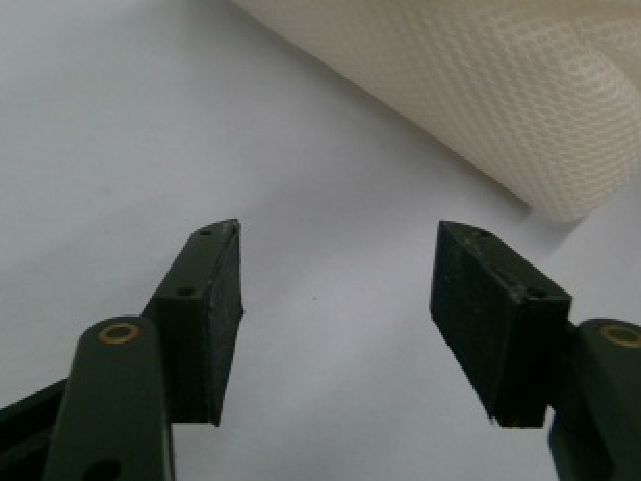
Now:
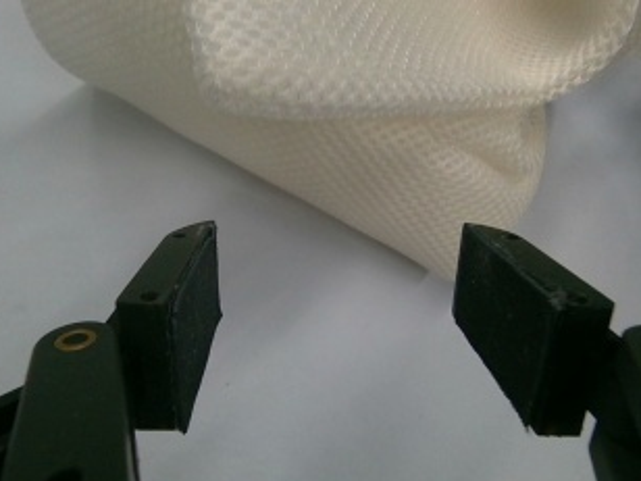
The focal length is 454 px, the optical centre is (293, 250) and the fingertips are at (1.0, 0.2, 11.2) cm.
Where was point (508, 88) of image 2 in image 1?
out of view
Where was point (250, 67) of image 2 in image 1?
out of view
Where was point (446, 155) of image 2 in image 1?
[590, 60]
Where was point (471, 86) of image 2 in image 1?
out of view
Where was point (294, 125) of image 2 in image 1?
[421, 12]
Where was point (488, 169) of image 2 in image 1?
[632, 85]
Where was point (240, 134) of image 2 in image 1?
[354, 29]
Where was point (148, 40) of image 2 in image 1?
out of view
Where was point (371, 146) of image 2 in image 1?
[505, 43]
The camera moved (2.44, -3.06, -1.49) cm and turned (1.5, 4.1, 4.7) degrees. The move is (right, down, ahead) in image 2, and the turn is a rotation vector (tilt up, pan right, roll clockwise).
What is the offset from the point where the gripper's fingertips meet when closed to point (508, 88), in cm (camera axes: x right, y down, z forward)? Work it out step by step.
Same point in image 1: out of view, so can't triangulate
Depth: about 16.6 cm
Right of the camera = (x - centre x) * depth / focal length = (508 - 293) * 16.6 / 454 = 7.9 cm
Down from the camera = (y - centre y) * depth / focal length = (88 - 250) * 16.6 / 454 = -5.9 cm
From the fingertips = (right, down, depth) - fingertips = (7.9, -5.9, 16.6) - (1.0, 0.2, 11.2) = (6.9, -6.1, 5.4) cm
Between the fingers? no
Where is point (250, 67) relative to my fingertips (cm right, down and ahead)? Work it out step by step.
Same point in image 1: out of view, so can't triangulate
Depth: about 11.8 cm
Right of the camera = (x - centre x) * depth / focal length = (250 - 293) * 11.8 / 454 = -1.1 cm
Down from the camera = (y - centre y) * depth / focal length = (67 - 250) * 11.8 / 454 = -4.8 cm
From the fingertips = (right, down, depth) - fingertips = (-1.1, -4.8, 11.8) - (1.0, 0.2, 11.2) = (-2.1, -5.0, 0.6) cm
Between the fingers? no
